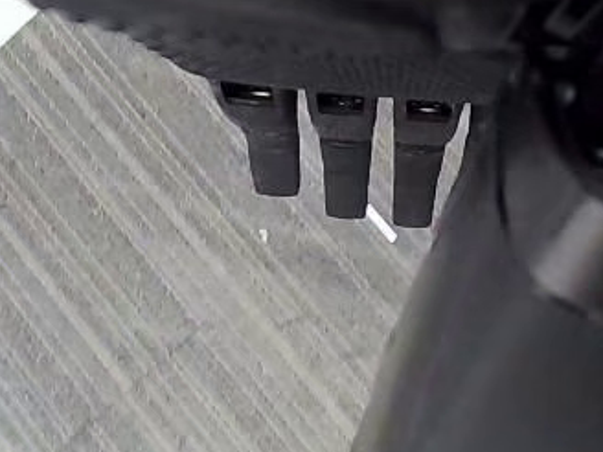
How far from the camera would you say the spot at [4, 298] is?

0.727 m.

How much distance separates the camera from the spot at [234, 298]?

0.647 m.

Compare the depth of the spot at [477, 293] and the spot at [353, 429]; which is closer to the camera?

The spot at [477, 293].

